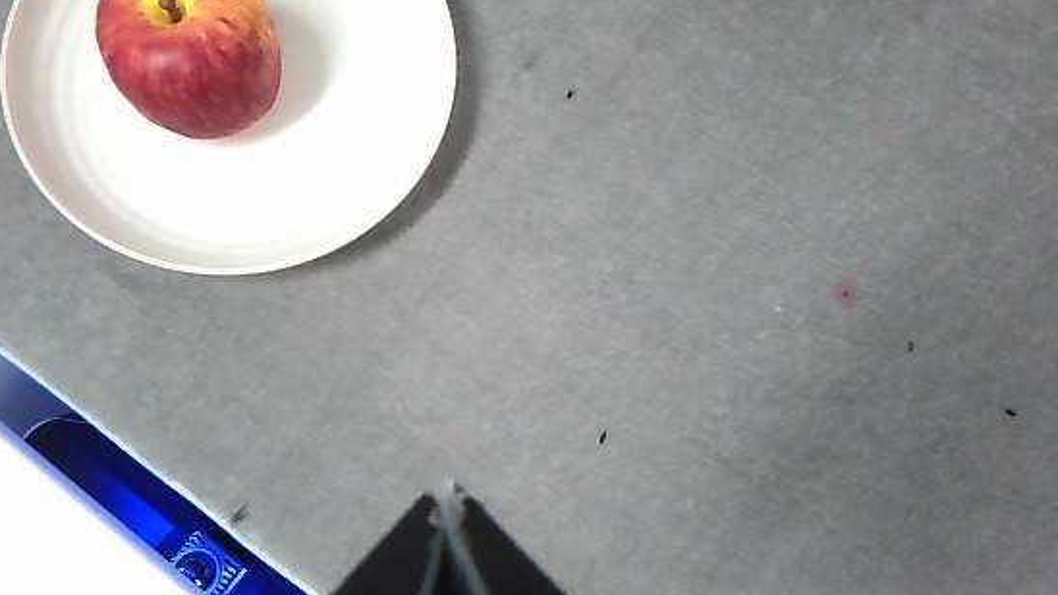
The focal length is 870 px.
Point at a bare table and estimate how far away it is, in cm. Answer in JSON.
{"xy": [750, 329], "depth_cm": 39.8}
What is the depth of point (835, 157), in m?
0.415
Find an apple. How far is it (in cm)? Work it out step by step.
Pixel: (192, 43)
Edges: (114, 84), (266, 8)
Span in pixels = sqrt((266 - 114)**2 + (84 - 8)**2) = 170 px
Physical span ~ 6.9 cm
Distance from the camera = focal length * physical span / span in pixels = 870 * 6.9 / 170 = 35.3 cm
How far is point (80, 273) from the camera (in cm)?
39.1
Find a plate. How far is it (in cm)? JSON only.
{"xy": [346, 99], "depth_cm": 40.8}
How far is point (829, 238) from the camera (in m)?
0.407
